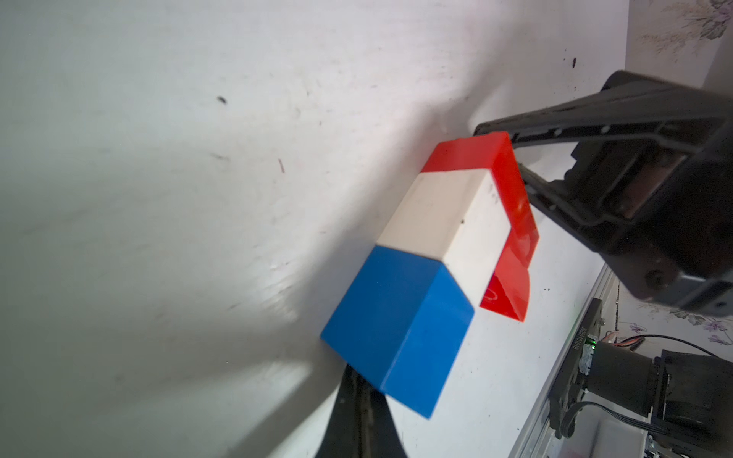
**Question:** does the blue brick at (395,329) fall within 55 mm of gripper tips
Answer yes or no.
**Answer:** Yes.

